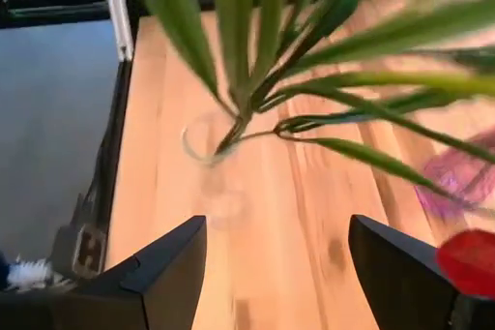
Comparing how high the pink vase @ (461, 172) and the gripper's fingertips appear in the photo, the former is higher.
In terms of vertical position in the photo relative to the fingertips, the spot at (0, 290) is further down.
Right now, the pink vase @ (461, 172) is 28.8 cm from the gripper tips.
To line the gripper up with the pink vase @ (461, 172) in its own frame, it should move 20.0 cm right and 5.2 cm down.
